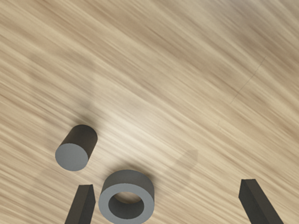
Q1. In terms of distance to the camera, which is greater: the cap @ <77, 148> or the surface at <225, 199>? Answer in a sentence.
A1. Of the cap @ <77, 148> and the surface at <225, 199>, the one with the larger depth is the surface at <225, 199>.

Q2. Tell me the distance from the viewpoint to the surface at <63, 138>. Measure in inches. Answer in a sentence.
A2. The range from the camera to the surface at <63, 138> is 7.9 inches.

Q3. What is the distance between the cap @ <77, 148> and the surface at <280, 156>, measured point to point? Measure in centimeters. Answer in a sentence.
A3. The Euclidean distance from the cap @ <77, 148> to the surface at <280, 156> measures 17.1 centimeters.

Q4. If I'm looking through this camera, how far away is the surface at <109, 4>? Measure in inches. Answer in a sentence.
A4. The surface at <109, 4> has a depth from the camera of 6.3 inches.

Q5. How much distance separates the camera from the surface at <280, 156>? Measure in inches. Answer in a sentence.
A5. The estimated depth of the surface at <280, 156> from the camera is 8.0 inches.

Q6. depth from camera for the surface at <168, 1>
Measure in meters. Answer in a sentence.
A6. The distance from the camera to the surface at <168, 1> is 0.157 meters.

